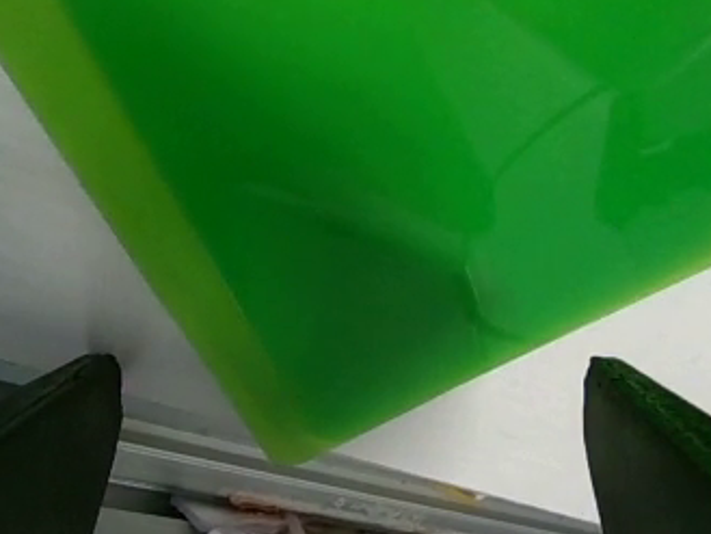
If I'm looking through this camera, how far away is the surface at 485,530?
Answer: 0.235 m
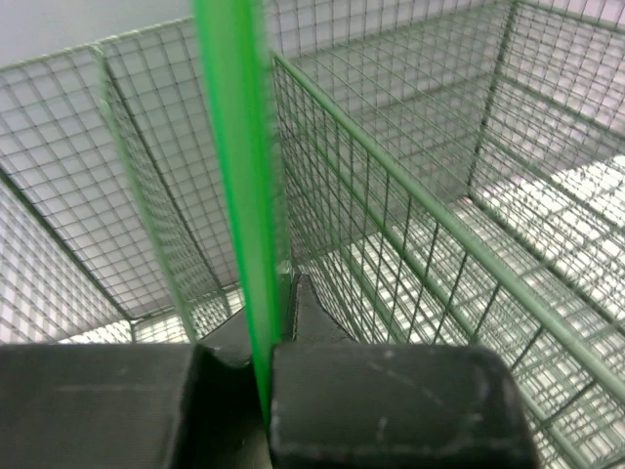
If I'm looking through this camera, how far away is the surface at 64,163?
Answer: 0.275 m
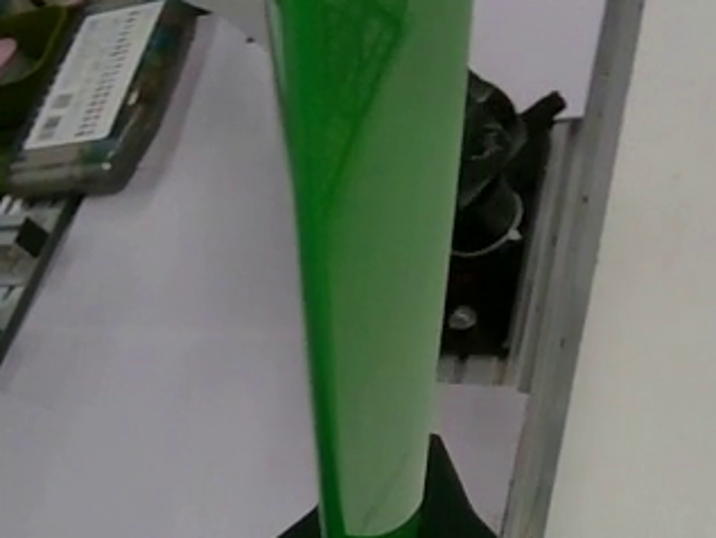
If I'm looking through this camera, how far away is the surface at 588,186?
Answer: 0.651 m
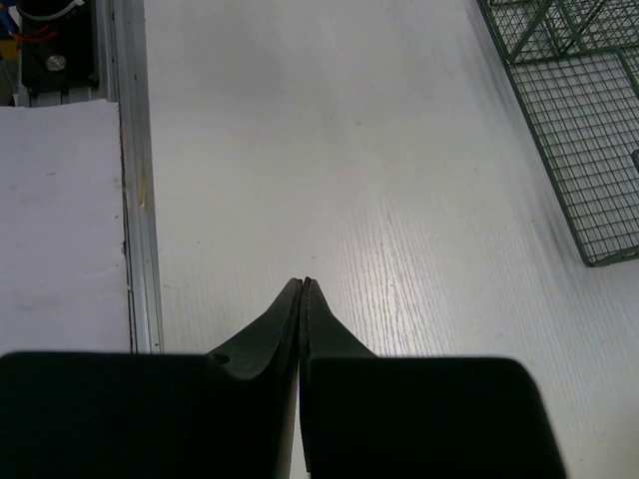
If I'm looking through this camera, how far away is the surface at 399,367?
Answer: 0.033 m
